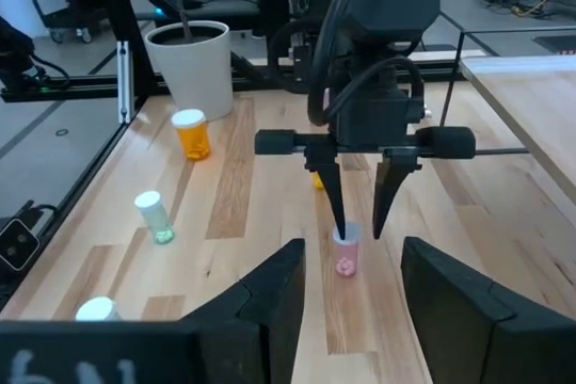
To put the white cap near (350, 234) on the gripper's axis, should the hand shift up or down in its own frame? down
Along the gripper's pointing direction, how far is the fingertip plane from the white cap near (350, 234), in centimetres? about 19.9cm
